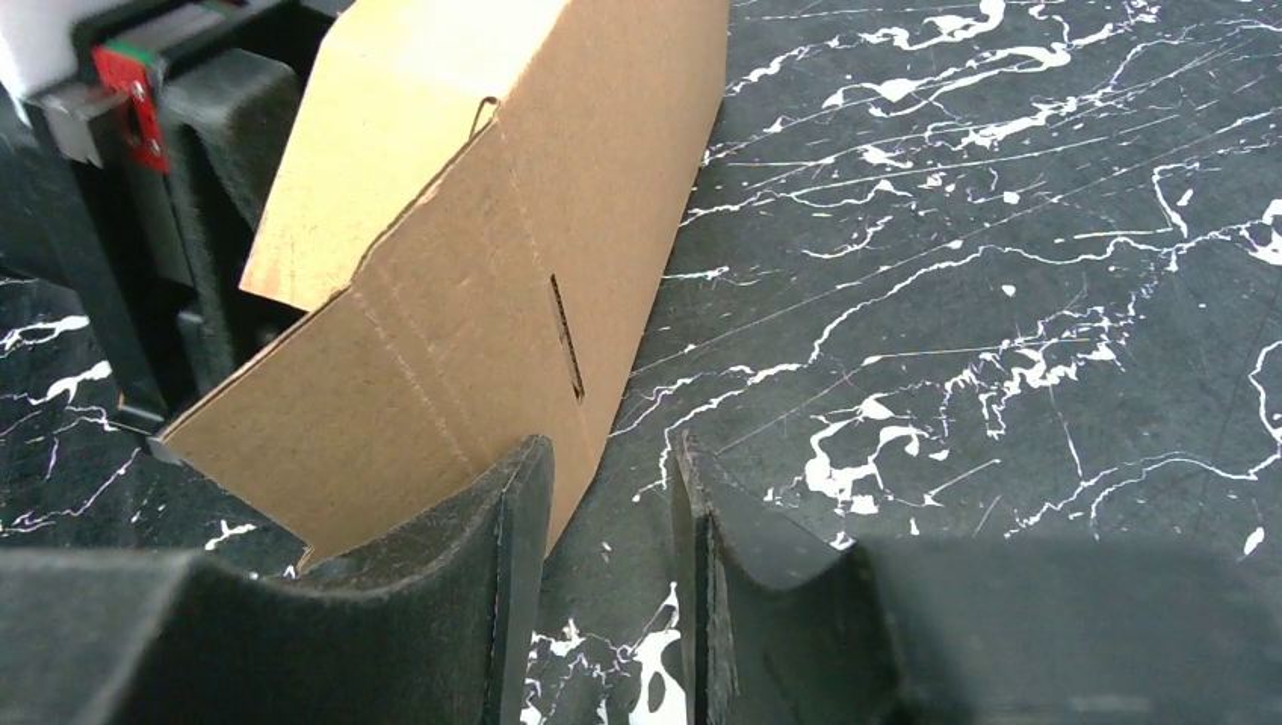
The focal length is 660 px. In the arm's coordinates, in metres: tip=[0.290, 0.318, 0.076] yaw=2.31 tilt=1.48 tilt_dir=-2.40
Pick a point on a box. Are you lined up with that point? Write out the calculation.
Box: at (486, 272)
Where the gripper would land if lowered straight down: (633, 541)
Error right in the image ≈ -0.015 m
Error up in the image ≈ 0.010 m
Image right, in the arm's axes = (cos(yaw), sin(yaw)) = (cos(2.31), sin(2.31)) = (-0.674, 0.739)
Image up, in the arm's axes = (-sin(yaw), cos(yaw)) = (-0.739, -0.674)
Move = error right × image right + error up × image up = -0.015 × (-0.674, 0.739) + 0.010 × (-0.739, -0.674) = (0.003, -0.018) m
Goal = tip + move = (0.290, 0.318) + (0.003, -0.018) = (0.293, 0.300) m
Distance to move = √(0.003² + (-0.018)²) = 0.018 m
Lined up (within 0.02 m)? 0.018 < 0.02, so yes
